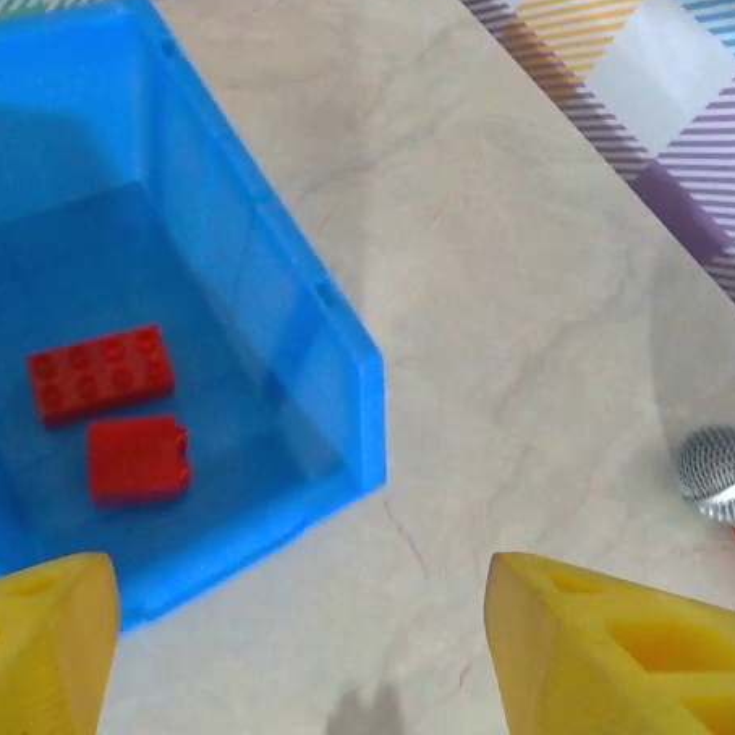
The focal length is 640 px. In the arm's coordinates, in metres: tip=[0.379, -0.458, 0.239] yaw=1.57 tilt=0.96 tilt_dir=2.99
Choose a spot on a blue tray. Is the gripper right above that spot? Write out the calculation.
Blue tray: at (10, 191)
Spot straight below the gripper: (196, 655)
Error right in the picture ≈ -0.113 m
Error up in the picture ≈ 0.218 m
Picture right, in the arm's axes = (cos(yaw), sin(yaw)) = (cos(1.57), sin(1.57)) = (0.001, 1.000)
Picture up, in the arm's axes = (-sin(yaw), cos(yaw)) = (-1.000, 0.001)
Move = error right × picture right + error up × picture up = -0.113 × (0.001, 1.000) + 0.218 × (-1.000, 0.001) = (-0.218, -0.113) m
Target = tip + move = (0.379, -0.458) + (-0.218, -0.113) = (0.161, -0.571) m
Distance to move = √((-0.218)² + (-0.113)²) = 0.246 m
Lined up (within 0.02 m)? 0.246 ≥ 0.02, so no
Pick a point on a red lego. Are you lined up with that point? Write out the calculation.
Red lego: at (122, 369)
Spot straight below the gripper: (196, 655)
Error right in the picture ≈ -0.044 m
Error up in the picture ≈ 0.122 m
Picture right, in the arm's axes = (cos(yaw), sin(yaw)) = (cos(1.57), sin(1.57)) = (0.001, 1.000)
Picture up, in the arm's axes = (-sin(yaw), cos(yaw)) = (-1.000, 0.001)
Move = error right × picture right + error up × picture up = -0.044 × (0.001, 1.000) + 0.122 × (-1.000, 0.001) = (-0.122, -0.044) m
Target = tip + move = (0.379, -0.458) + (-0.122, -0.044) = (0.257, -0.502) m
Distance to move = √((-0.122)² + (-0.044)²) = 0.130 m
Lined up (within 0.02 m)? 0.130 ≥ 0.02, so no
